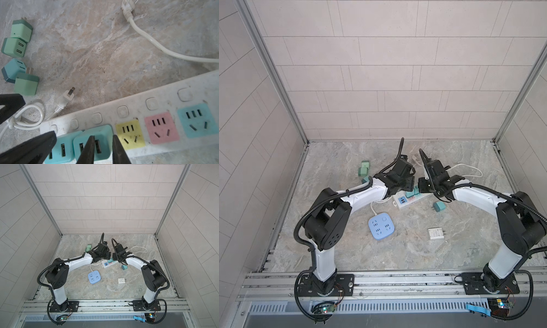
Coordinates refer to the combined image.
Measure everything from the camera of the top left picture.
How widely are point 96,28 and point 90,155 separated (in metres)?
0.229

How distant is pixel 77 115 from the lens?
0.511ft

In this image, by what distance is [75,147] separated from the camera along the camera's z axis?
0.099m

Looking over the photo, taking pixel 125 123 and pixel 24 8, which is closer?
pixel 125 123

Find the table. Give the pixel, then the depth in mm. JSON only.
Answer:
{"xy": [88, 56], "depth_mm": 209}

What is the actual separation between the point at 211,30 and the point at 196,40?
0.090 ft

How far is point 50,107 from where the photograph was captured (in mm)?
200

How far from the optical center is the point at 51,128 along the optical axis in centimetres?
15.8

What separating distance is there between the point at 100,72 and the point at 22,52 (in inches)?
9.28

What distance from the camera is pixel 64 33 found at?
0.774ft

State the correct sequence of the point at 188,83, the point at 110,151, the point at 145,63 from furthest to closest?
the point at 145,63 → the point at 188,83 → the point at 110,151

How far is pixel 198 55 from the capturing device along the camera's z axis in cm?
17.1

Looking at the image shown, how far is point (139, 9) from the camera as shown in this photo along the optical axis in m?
0.211

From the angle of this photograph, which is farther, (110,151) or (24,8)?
(24,8)

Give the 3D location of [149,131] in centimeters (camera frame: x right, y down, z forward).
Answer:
(5.5, 6.4, 13.0)

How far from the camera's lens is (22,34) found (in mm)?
232

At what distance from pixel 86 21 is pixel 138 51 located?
0.481ft

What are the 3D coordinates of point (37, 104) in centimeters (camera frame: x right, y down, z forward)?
(-17.6, 5.1, 20.8)
